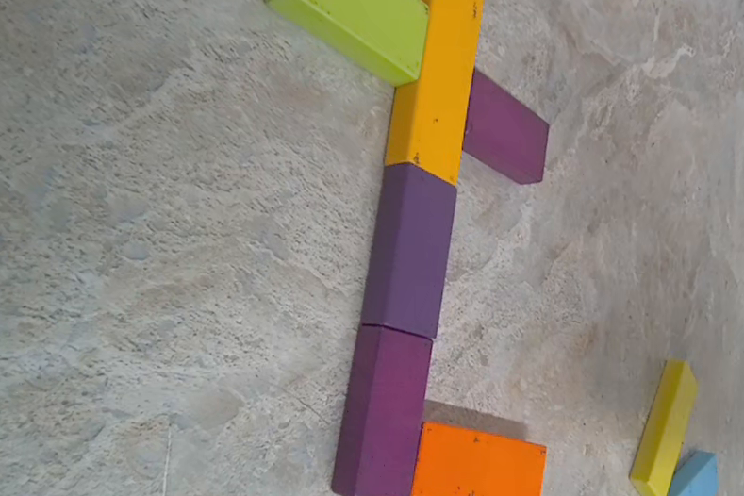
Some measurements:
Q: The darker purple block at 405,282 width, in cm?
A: 3.0
